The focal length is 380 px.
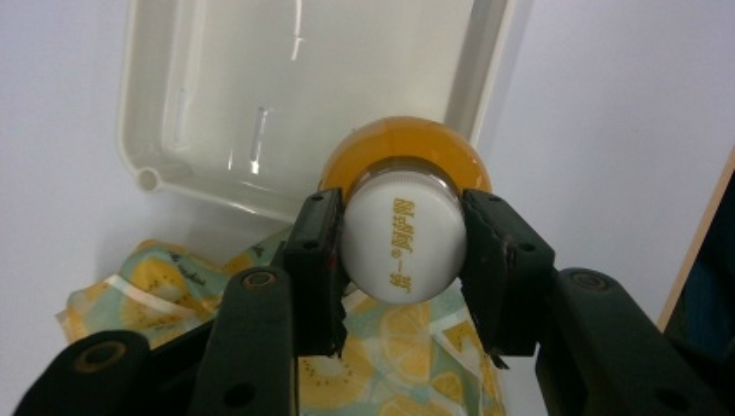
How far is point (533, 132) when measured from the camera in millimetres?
239

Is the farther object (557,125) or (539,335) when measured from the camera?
(557,125)

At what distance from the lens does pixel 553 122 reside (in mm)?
237

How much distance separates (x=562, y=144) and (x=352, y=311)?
16.7 cm

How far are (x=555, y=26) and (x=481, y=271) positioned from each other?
0.679ft

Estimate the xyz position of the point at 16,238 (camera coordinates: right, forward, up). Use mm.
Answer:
(-272, 289, -23)

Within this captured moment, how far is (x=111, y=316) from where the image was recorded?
0.220 meters

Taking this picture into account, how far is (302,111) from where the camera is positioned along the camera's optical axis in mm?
249

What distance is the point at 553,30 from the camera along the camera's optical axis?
0.743ft

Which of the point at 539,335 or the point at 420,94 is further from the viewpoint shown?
the point at 420,94

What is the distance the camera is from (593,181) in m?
0.242

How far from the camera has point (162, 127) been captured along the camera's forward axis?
25.4 cm

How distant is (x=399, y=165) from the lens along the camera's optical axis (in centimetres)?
10.1

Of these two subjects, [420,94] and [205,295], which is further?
[420,94]

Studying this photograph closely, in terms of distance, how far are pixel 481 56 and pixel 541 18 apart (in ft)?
0.135

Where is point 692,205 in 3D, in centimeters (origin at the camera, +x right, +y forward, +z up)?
(20.8, 23.9, 0.2)

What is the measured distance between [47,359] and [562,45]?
0.451 m
